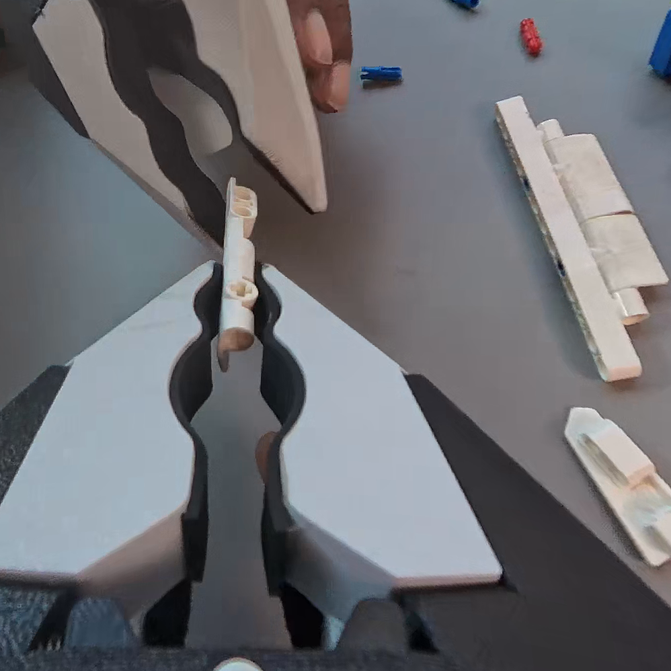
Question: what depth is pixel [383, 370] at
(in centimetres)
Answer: Maybe 9.9 centimetres.

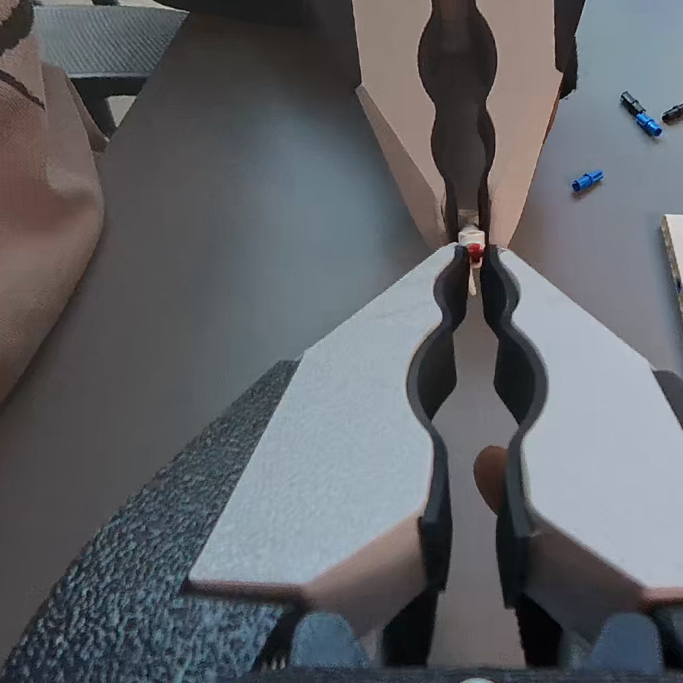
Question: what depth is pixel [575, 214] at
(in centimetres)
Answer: Maybe 22.8 centimetres.

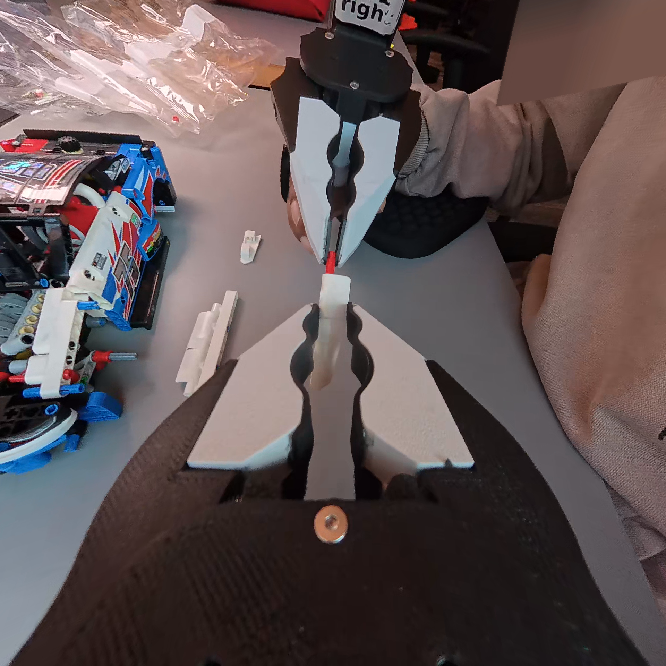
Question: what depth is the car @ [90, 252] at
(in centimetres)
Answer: Maybe 17.4 centimetres.

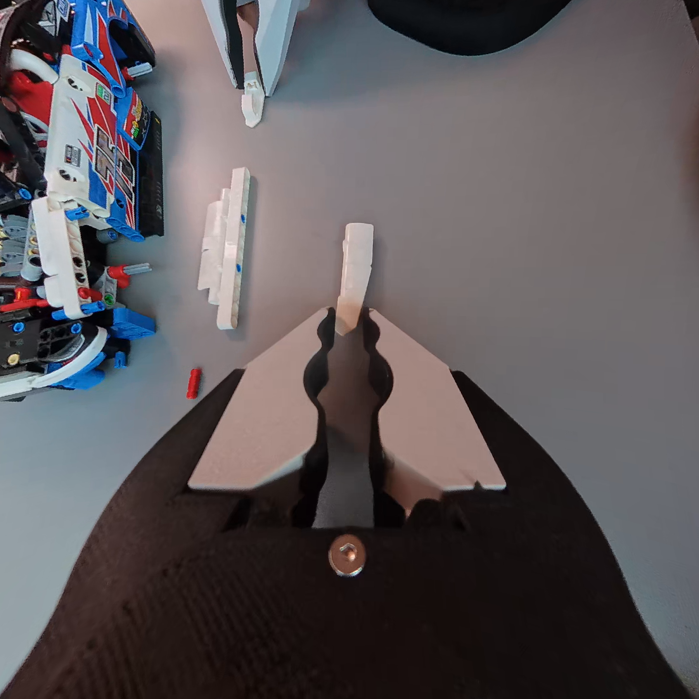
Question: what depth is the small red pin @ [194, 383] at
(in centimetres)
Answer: Maybe 16.2 centimetres.

